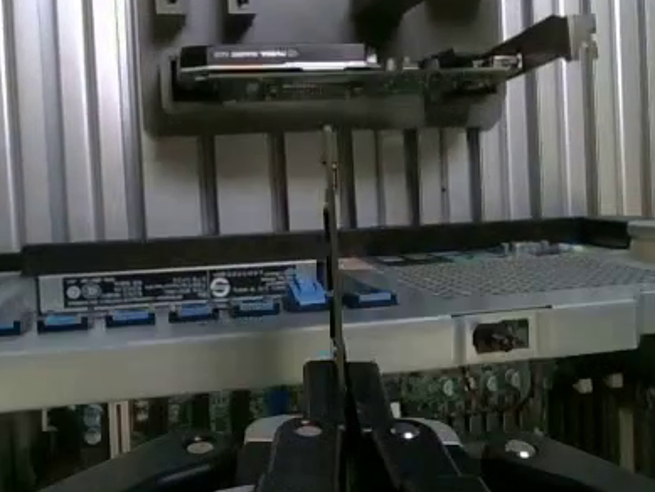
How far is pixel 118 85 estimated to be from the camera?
34.5 cm

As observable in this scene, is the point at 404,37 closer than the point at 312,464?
No

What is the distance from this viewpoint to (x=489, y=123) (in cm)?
40.1

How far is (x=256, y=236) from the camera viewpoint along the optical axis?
1.164 ft

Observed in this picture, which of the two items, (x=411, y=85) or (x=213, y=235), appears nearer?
(x=411, y=85)

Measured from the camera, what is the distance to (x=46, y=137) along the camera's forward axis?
338 millimetres

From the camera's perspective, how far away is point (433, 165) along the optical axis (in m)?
0.400

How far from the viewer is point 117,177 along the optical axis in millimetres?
350

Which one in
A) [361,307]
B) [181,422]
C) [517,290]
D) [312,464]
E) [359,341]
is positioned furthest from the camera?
[181,422]

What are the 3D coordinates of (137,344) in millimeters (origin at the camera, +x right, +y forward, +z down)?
(-55, 192, 28)

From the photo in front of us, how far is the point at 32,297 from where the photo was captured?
31.3 centimetres

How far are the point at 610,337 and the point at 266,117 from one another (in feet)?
0.670

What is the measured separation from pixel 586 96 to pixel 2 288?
35.7cm

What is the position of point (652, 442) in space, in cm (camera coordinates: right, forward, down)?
(18.6, 39.9, 11.2)

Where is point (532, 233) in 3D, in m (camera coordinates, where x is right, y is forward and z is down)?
(0.120, 0.396, -0.008)

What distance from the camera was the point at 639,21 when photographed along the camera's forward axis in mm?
431

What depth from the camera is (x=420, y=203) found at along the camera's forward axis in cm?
39.9

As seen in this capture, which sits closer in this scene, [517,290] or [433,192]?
[517,290]

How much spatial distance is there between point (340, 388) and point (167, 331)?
3.38 inches

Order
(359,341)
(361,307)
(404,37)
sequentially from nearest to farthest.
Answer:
(359,341)
(361,307)
(404,37)

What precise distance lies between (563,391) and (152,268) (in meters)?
0.250

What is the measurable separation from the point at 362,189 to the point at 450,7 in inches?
4.61

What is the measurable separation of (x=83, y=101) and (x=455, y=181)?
22.0 centimetres
